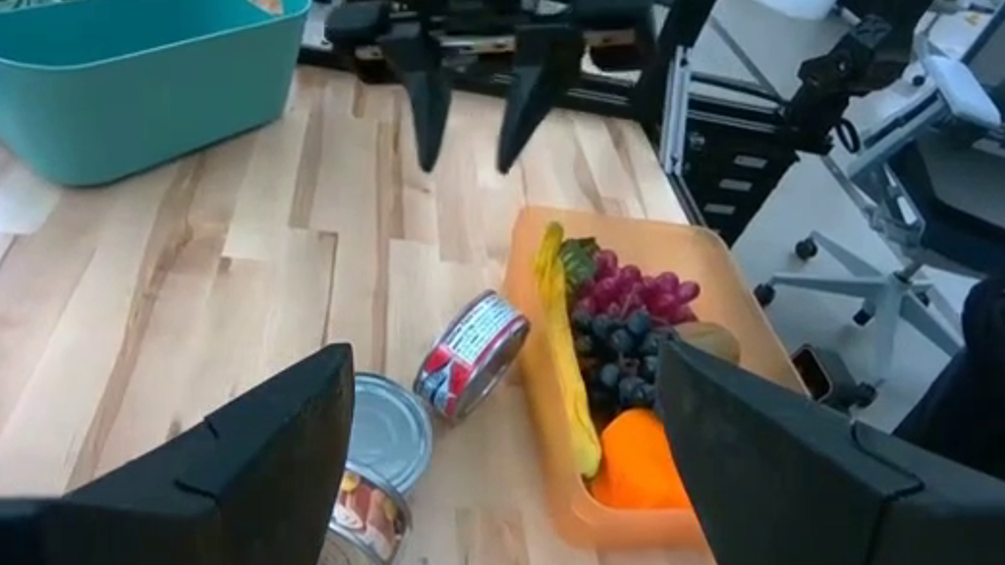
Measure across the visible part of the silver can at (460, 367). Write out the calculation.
Real size ~ 7.9 cm
Endpoints: (430, 403), (513, 307)
Size in pixels = sqrt((513 - 430)**2 + (403 - 307)**2) = 127 px
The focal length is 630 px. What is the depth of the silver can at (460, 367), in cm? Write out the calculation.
Depth = focal length * real size / size in pixels = 630 * 7.9 / 127 = 39.2 cm
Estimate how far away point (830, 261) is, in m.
2.232
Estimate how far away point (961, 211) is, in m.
1.468
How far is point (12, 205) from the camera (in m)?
0.474
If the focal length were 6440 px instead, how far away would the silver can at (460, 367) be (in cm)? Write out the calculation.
Depth = focal length * real size / size in pixels = 6440 * 7.9 / 127 = 400.6 cm
